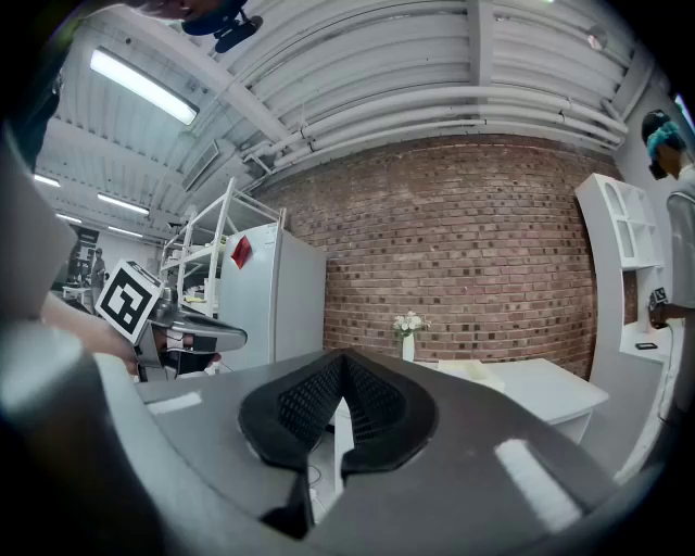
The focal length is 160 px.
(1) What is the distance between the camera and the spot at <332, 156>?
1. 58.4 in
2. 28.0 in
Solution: 1.
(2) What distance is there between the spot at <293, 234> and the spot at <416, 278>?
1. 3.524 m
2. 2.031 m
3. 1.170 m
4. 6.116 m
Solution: 3.
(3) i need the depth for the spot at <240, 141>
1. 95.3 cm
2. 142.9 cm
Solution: 2.
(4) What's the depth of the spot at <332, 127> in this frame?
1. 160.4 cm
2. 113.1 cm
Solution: 2.
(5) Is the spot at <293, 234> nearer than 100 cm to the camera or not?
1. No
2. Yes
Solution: 1.
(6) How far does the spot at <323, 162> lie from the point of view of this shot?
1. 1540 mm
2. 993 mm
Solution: 1.
